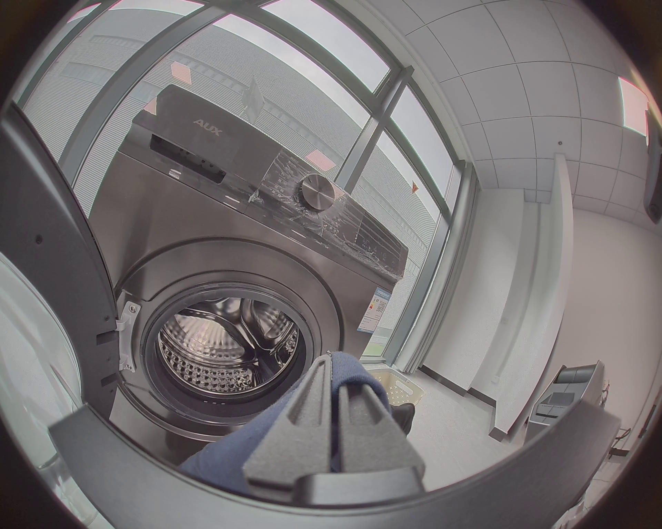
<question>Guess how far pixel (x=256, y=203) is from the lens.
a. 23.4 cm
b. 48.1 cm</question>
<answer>a.</answer>
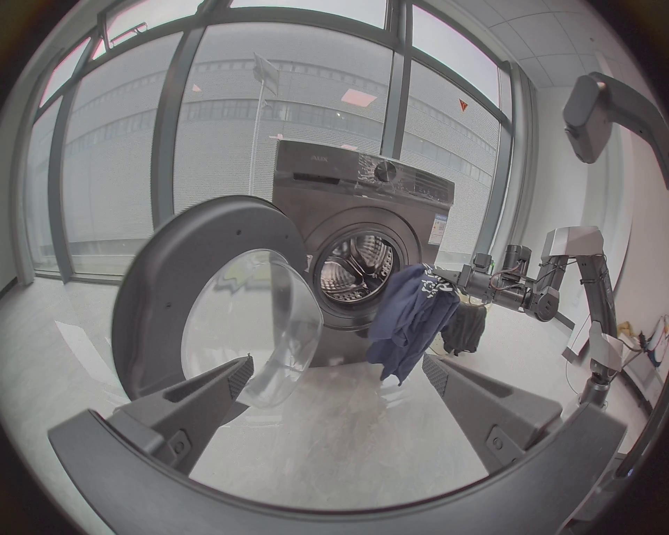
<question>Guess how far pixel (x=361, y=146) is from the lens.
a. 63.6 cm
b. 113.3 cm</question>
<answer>b.</answer>
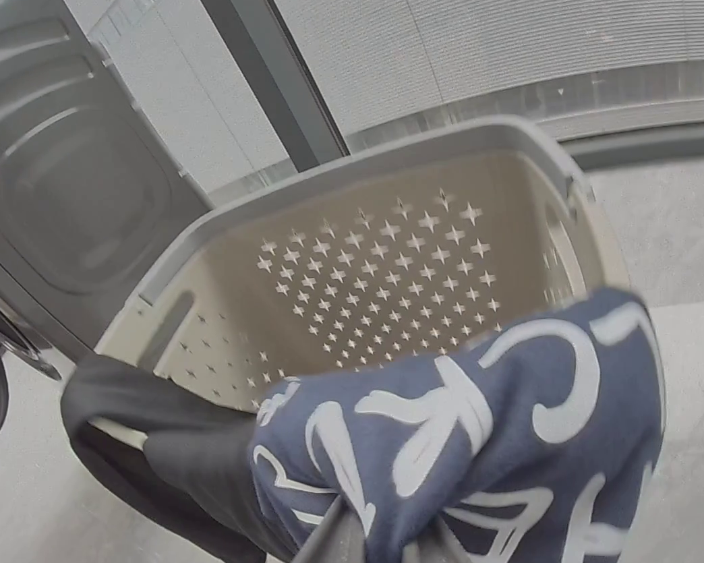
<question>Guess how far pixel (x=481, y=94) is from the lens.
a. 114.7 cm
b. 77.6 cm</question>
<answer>b.</answer>
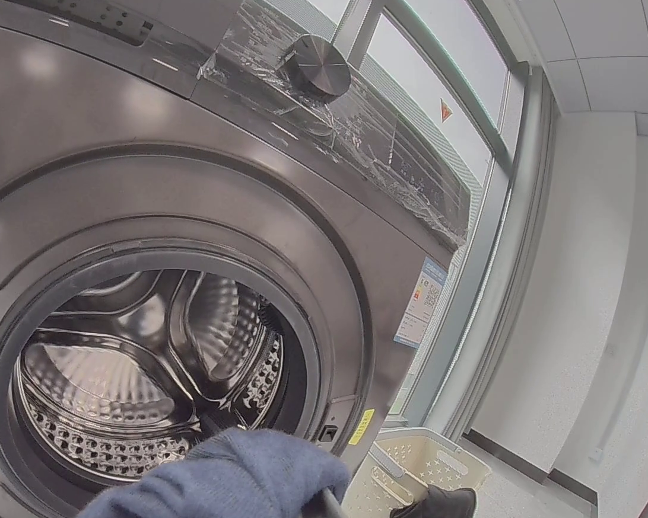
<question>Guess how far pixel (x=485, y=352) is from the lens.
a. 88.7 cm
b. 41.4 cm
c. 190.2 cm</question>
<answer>c.</answer>
